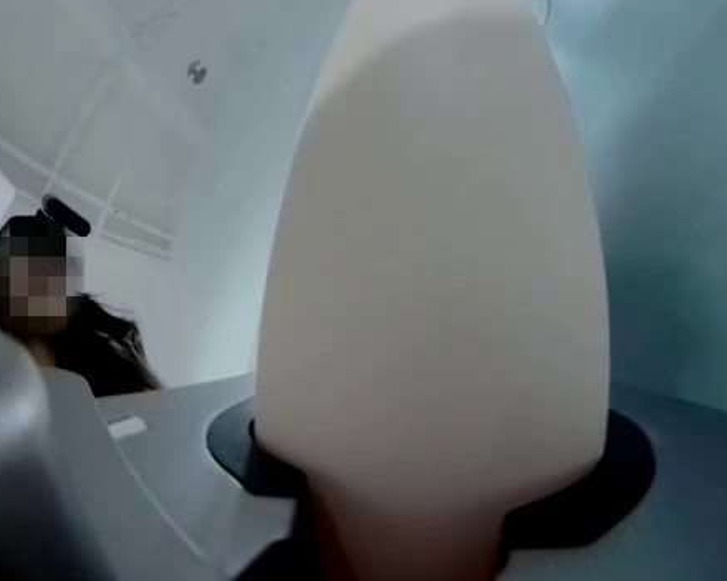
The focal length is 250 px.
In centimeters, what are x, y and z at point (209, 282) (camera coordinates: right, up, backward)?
(-146.3, 3.6, -232.7)

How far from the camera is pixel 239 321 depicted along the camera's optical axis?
230.5 centimetres

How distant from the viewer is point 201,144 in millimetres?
2223

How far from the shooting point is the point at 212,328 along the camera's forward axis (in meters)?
2.30

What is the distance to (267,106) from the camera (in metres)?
2.26

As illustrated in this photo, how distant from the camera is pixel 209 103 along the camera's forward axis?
2044 mm

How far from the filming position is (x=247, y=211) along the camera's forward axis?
2.38 meters

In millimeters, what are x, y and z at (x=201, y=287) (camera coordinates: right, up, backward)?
(-1547, -14, -2321)

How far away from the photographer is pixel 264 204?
93.98 inches

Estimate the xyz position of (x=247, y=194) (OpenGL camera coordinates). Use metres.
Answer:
(-1.192, 0.904, -2.377)

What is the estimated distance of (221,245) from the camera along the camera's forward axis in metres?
2.35

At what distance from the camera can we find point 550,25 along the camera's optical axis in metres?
0.15
